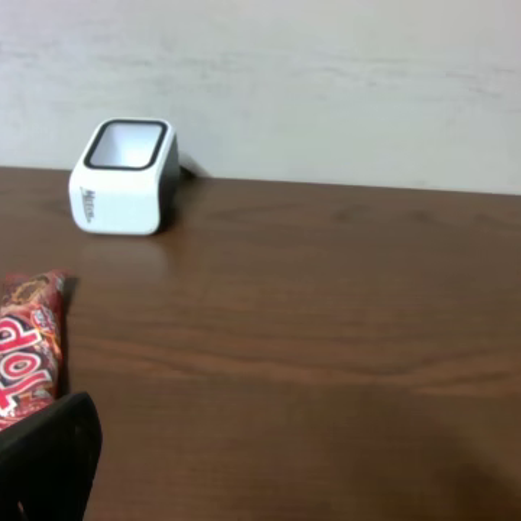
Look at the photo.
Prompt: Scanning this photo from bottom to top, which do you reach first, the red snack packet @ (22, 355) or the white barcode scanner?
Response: the red snack packet

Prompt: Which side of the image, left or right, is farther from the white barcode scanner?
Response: right

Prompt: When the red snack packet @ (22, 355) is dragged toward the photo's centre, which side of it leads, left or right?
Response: right

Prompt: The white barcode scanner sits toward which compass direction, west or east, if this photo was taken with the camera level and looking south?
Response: east

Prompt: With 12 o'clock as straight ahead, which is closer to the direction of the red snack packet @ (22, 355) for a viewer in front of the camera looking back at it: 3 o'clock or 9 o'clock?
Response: 3 o'clock

